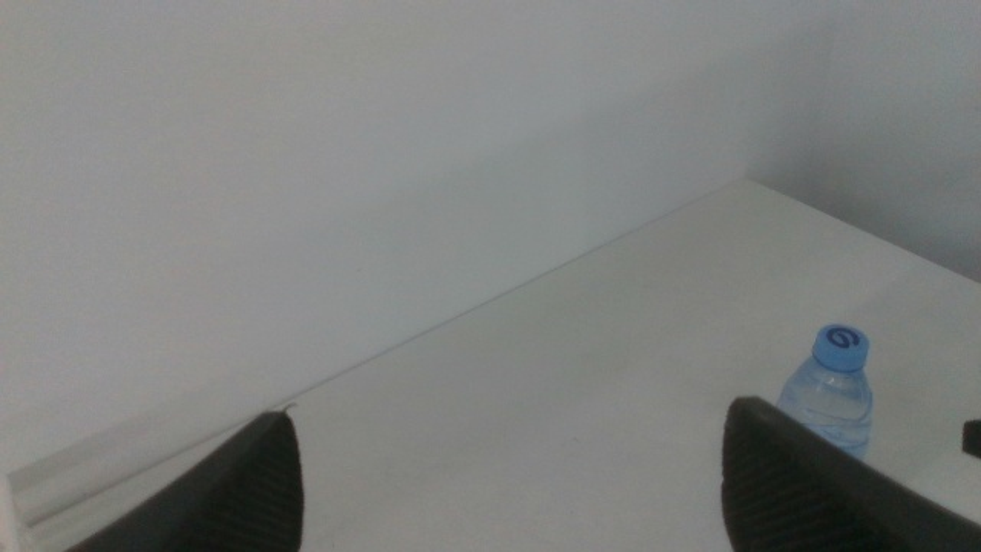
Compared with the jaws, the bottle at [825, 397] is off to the right.
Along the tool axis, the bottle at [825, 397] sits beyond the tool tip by 29 cm.
